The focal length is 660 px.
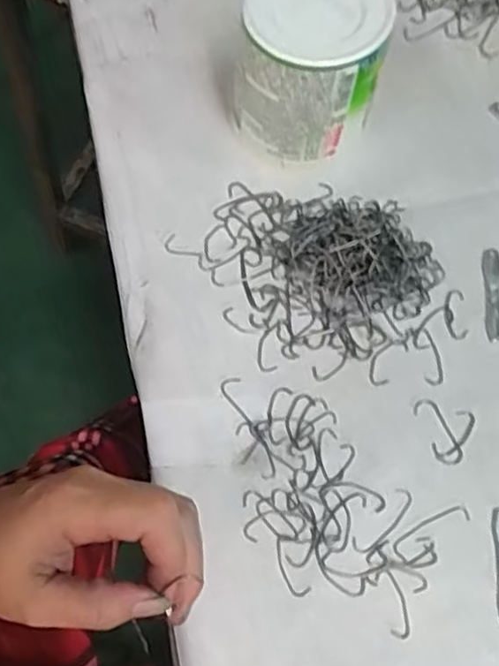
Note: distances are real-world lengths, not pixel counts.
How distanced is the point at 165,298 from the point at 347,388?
0.446 feet

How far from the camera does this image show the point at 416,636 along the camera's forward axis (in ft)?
1.214

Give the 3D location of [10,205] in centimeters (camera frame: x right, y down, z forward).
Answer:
(-52.5, -26.4, 146.2)

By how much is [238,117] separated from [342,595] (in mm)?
340

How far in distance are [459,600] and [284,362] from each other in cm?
18.0

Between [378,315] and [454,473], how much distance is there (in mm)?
115

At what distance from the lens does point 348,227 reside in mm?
464

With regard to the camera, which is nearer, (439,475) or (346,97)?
(439,475)

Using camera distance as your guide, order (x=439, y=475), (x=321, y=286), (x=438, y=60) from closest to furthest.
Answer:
(x=439, y=475) < (x=321, y=286) < (x=438, y=60)

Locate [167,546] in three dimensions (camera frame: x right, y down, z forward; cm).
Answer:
(-3.3, 8.5, 25.0)

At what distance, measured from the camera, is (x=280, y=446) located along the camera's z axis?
0.416 metres

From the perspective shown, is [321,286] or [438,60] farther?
[438,60]

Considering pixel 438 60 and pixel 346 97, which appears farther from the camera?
pixel 438 60

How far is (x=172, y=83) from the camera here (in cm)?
54.3

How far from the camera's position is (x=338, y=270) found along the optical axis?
0.463m

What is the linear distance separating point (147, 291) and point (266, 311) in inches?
3.25

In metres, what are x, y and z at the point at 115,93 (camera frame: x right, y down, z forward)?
(-0.107, -0.176, 0.541)

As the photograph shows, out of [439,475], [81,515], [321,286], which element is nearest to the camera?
[81,515]

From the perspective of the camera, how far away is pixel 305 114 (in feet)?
1.551

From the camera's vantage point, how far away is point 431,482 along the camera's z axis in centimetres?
41.2

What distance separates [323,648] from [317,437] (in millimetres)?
128

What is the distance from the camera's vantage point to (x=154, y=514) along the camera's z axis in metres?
0.250

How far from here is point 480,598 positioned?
384 mm
